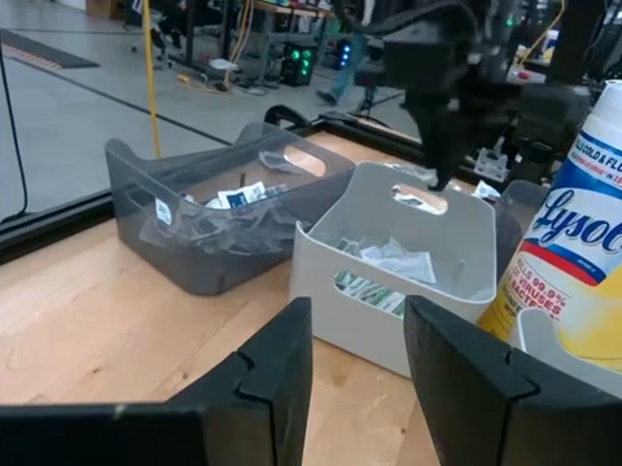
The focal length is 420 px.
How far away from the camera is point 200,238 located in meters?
0.289

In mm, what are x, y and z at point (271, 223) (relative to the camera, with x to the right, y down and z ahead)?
(-31, -8, 327)

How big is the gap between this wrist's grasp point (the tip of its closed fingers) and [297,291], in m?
0.189

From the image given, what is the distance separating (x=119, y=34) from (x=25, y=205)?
3.367 metres

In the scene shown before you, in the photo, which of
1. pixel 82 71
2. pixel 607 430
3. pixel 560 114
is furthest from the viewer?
pixel 82 71

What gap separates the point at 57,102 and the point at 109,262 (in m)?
2.841

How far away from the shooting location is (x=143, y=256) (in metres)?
0.338

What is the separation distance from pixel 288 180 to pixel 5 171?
195.6 centimetres

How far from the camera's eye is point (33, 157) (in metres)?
2.009

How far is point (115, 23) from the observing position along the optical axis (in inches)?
179.28

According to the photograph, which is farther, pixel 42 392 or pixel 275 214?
pixel 275 214

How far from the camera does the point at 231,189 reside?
44.7 cm

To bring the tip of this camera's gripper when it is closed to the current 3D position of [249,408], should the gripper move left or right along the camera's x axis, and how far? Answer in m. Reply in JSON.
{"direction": "left", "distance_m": 0.020}

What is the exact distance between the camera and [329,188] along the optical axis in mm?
373

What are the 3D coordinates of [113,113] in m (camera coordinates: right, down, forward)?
(-1.263, -0.766, 2.690)

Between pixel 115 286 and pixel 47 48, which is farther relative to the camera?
pixel 47 48

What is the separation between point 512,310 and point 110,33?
4991 millimetres

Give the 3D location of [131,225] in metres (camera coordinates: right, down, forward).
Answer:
(-0.142, -0.006, 0.333)

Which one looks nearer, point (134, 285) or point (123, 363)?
point (123, 363)

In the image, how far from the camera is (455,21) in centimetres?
26.3

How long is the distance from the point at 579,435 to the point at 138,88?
11.938ft

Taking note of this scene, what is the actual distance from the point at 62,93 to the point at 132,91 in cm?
48.7

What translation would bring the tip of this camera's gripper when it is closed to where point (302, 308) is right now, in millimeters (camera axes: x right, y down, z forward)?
(-14, -2, -11)

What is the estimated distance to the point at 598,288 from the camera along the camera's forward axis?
247mm

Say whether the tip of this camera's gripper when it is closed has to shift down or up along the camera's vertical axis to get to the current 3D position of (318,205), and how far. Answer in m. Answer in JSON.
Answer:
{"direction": "up", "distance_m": 0.045}

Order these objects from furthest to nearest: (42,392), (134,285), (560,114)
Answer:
(134,285)
(560,114)
(42,392)

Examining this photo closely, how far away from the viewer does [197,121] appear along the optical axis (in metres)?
2.837
